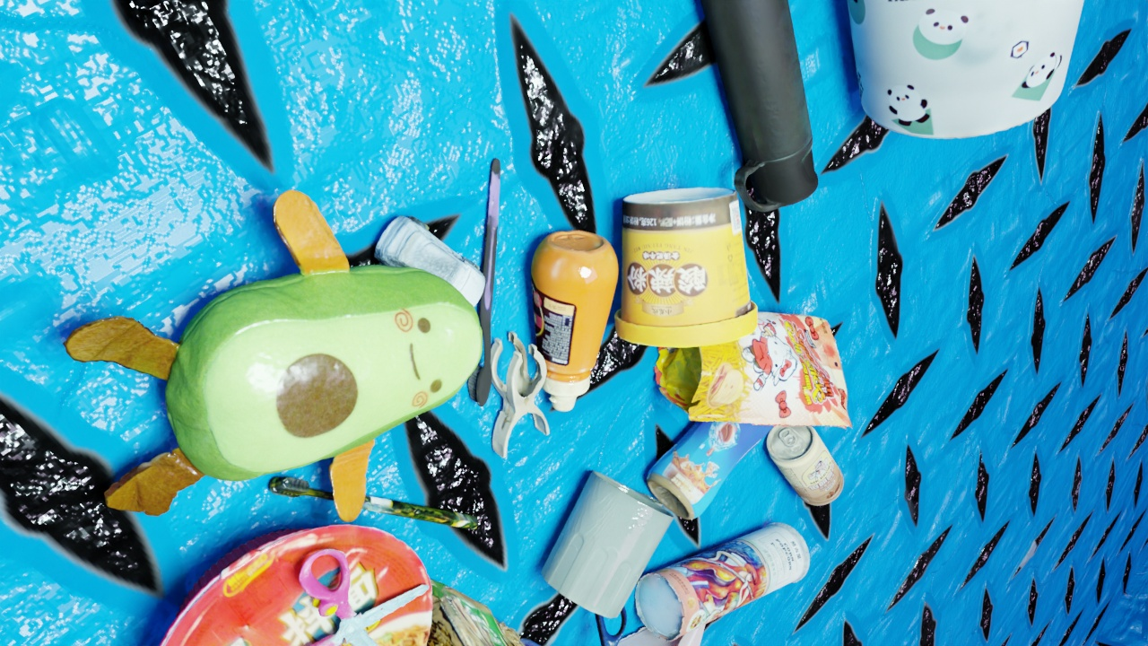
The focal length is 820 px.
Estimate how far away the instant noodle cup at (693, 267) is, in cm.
67.9
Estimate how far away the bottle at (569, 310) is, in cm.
65.3
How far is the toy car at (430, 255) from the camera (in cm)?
57.0
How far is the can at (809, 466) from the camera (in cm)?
95.3
